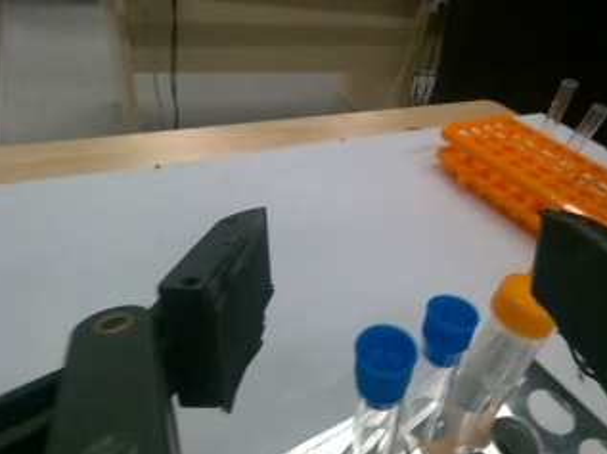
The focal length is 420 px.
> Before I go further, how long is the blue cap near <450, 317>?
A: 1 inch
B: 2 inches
A
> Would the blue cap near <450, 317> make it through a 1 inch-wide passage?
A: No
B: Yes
B
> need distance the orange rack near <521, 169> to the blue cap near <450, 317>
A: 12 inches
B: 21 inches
A
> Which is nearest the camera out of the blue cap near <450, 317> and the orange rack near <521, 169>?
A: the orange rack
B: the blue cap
B
